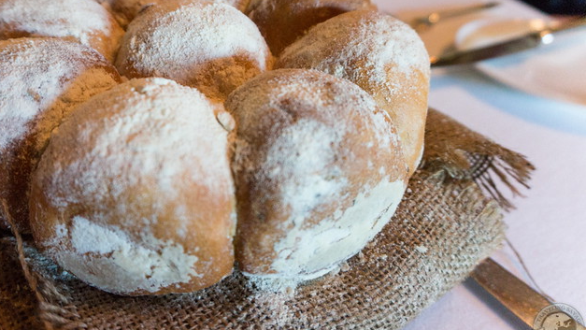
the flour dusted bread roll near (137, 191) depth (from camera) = 20.6 cm
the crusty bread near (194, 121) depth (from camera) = 21.6 cm
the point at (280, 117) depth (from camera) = 21.7 cm
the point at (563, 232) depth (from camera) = 30.4 cm
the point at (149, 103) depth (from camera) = 21.8 cm
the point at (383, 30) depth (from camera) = 26.6 cm
